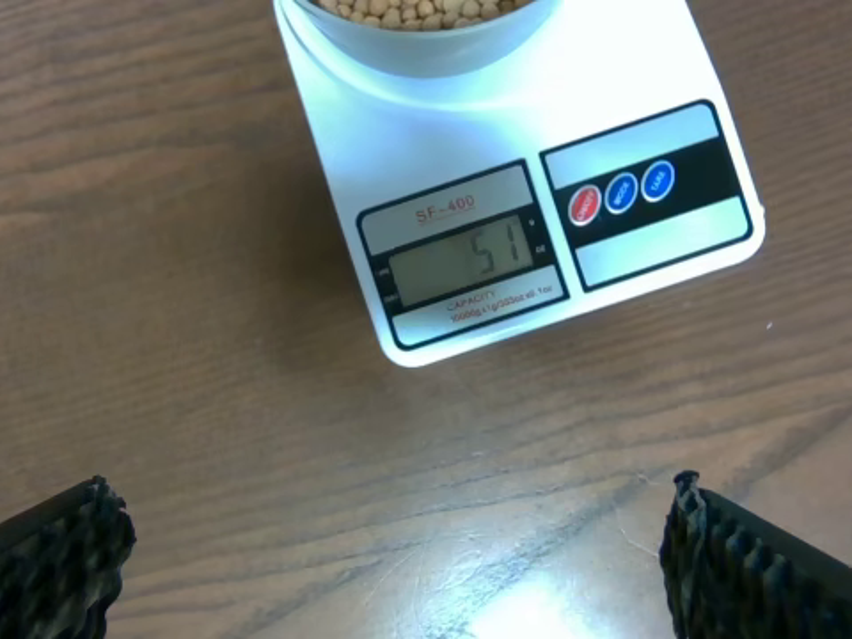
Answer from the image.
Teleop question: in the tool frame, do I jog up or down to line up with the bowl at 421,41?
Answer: Up.
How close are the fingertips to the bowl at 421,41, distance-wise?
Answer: ~0.14 m.
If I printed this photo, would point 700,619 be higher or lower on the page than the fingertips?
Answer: Lower.
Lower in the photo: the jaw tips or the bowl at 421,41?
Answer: The jaw tips.
